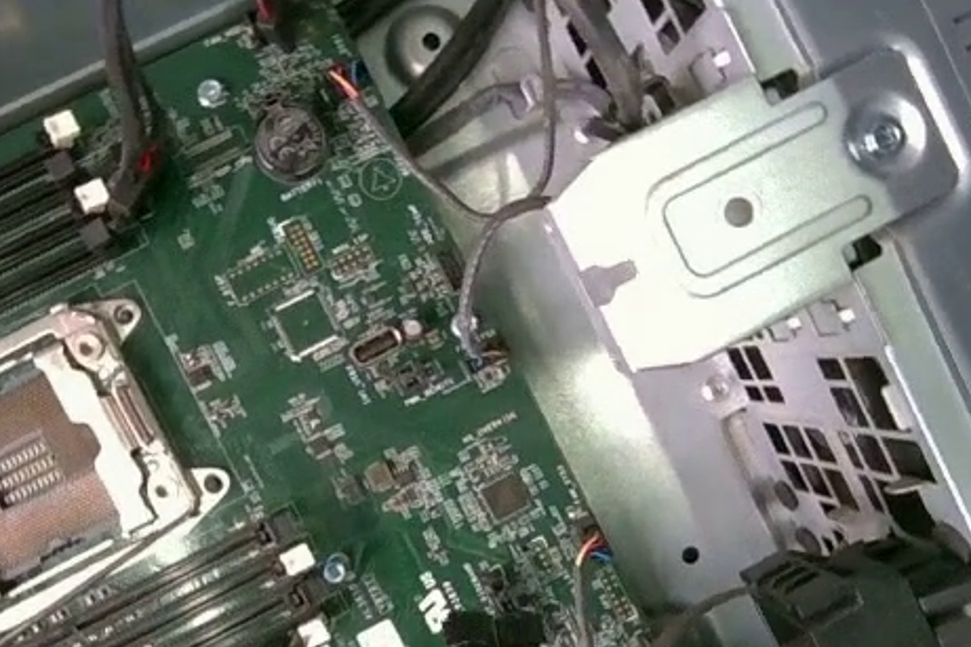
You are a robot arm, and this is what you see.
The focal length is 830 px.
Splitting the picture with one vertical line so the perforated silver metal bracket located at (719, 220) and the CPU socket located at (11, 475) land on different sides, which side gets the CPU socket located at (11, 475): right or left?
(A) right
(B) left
B

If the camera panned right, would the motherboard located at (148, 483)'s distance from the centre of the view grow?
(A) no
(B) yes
B

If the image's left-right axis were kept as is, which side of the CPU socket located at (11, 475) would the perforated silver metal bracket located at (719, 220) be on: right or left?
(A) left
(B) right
B

